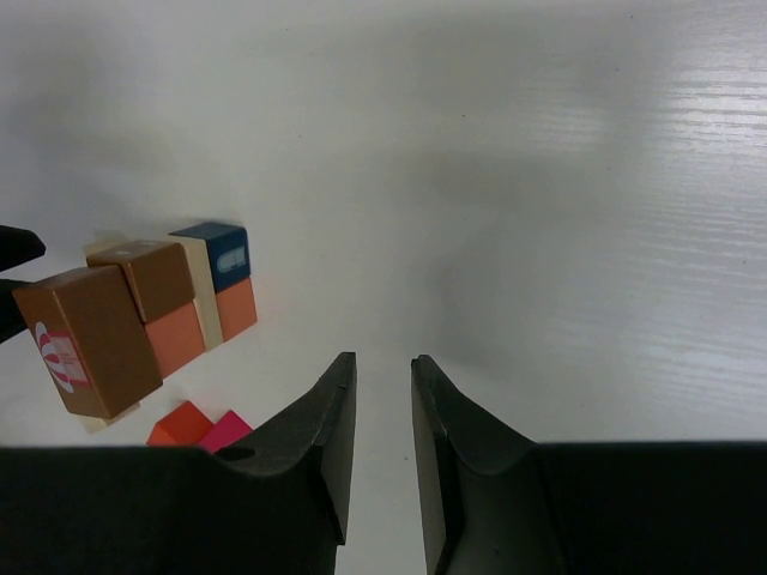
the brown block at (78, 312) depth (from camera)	18.4 cm
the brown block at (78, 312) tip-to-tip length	6.2 cm
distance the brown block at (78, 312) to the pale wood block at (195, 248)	6.2 cm
